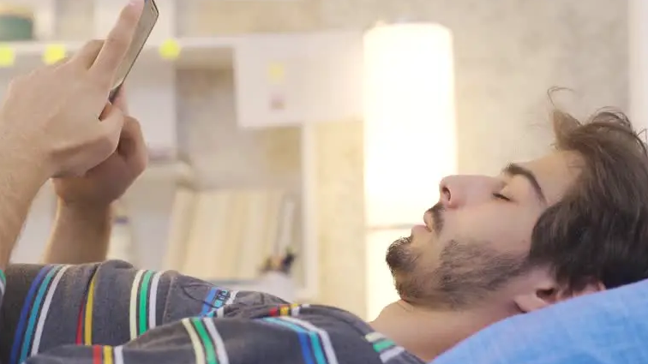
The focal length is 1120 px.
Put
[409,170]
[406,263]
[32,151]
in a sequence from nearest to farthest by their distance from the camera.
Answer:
[32,151]
[406,263]
[409,170]

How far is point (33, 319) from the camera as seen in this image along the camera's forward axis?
100 cm

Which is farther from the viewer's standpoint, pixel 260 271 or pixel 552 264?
pixel 260 271

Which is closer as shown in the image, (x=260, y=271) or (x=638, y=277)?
(x=638, y=277)

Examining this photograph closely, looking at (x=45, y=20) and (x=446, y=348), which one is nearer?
(x=446, y=348)

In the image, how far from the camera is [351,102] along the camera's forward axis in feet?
9.21

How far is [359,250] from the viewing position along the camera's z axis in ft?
9.69

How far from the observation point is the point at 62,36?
9.88 feet

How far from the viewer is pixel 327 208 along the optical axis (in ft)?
9.73

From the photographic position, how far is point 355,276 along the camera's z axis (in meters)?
2.94

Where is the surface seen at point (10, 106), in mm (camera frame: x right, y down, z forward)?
(-294, -71, 1037)

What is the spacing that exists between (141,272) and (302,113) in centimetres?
176

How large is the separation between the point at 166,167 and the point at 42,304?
67.9 inches

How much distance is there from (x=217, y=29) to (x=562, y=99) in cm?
94

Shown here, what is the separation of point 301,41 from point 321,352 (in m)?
2.02

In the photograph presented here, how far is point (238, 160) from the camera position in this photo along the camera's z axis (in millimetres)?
2986

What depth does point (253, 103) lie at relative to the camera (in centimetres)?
281

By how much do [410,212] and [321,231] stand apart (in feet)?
1.69

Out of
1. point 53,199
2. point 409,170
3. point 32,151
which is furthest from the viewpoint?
point 53,199

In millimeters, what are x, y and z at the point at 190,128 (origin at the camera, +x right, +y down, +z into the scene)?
(-360, -143, 3000)

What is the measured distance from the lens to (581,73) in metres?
2.94

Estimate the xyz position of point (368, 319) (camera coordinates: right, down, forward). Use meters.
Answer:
(0.11, 0.34, 2.78)

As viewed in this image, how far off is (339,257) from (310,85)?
1.54 feet
